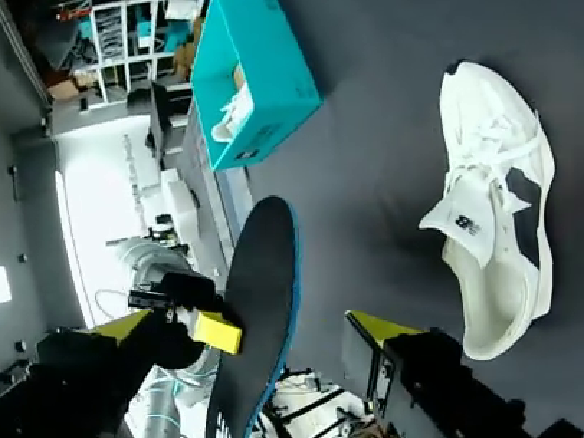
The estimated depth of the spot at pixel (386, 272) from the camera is 0.5 m.
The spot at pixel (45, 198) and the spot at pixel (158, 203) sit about 2.0 m from each other.
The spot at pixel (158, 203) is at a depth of 4.0 m.
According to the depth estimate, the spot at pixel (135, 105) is 4.0 m from the camera.
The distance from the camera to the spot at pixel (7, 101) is 2.6 m.
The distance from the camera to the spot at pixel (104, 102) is 4.0 m.
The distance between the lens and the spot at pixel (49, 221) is 3.6 m.
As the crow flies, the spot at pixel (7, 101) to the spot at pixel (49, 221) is 2.0 m.
